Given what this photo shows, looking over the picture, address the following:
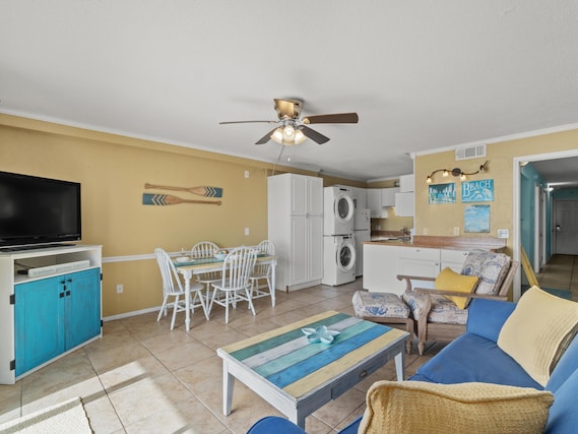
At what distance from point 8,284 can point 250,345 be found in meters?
2.05

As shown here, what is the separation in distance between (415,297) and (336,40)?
7.79ft

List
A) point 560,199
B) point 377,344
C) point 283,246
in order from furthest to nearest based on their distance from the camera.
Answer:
point 560,199 → point 283,246 → point 377,344

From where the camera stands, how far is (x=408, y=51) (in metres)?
1.84

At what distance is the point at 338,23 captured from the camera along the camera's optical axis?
159cm

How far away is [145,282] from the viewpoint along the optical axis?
3.84 m

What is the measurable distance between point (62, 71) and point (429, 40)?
2.63 metres

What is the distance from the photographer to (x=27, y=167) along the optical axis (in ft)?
9.94

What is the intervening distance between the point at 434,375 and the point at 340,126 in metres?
2.66

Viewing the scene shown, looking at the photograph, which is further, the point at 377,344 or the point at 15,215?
the point at 15,215

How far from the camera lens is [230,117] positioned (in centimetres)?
304

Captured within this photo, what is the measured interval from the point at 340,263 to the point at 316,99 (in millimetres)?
3699

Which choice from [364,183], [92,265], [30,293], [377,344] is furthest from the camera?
[364,183]

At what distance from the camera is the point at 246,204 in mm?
5008

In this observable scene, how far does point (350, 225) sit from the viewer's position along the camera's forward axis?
19.0ft

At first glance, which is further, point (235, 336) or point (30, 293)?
point (235, 336)

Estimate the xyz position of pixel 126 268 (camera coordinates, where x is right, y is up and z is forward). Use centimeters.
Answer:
(-214, -68, 368)

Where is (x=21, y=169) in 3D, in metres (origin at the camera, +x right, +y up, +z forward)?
(-2.86, 0.51, 3.00)

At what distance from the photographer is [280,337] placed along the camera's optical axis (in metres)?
1.96

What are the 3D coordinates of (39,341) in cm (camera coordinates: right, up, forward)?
(-216, -107, 242)

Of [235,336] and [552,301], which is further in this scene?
[235,336]

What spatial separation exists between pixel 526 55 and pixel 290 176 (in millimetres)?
3517

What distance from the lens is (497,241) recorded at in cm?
371
